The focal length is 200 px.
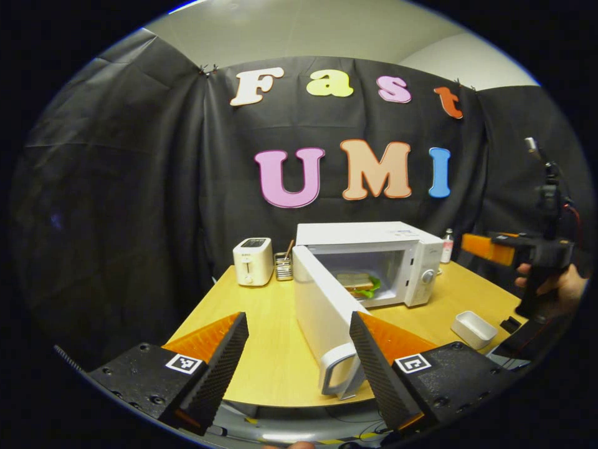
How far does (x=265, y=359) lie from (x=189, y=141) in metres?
0.951

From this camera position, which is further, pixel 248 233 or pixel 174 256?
pixel 248 233

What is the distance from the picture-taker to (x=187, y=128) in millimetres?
699

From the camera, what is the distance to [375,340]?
96mm

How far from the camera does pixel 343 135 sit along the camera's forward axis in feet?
2.641

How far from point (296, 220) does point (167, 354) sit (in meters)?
0.836

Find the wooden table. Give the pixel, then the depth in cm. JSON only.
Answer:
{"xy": [269, 337], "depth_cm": 41.7}

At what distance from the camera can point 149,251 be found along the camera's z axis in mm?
533

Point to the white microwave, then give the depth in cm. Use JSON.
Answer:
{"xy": [369, 240], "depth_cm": 48.1}

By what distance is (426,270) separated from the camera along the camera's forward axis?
45.0 cm

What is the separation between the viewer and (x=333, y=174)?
83.8 centimetres

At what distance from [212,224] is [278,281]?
431 mm

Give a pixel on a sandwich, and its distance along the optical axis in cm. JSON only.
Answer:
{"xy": [359, 282], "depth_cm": 52.6}

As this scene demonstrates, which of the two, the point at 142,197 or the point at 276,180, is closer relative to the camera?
the point at 142,197

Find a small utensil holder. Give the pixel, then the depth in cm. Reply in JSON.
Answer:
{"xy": [283, 265], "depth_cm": 75.8}

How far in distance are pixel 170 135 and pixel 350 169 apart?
0.789 meters

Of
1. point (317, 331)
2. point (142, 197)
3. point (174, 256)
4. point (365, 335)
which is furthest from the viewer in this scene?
point (174, 256)

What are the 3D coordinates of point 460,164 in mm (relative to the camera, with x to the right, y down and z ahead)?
(862, -373, 755)

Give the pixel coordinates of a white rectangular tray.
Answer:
(474, 328)

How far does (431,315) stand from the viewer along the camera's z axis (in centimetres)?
42.6

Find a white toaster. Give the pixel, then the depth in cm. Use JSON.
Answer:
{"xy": [253, 260], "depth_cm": 67.2}

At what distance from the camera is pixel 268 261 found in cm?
73.0

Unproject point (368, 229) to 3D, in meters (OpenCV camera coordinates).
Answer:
(0.216, 0.016, 0.594)
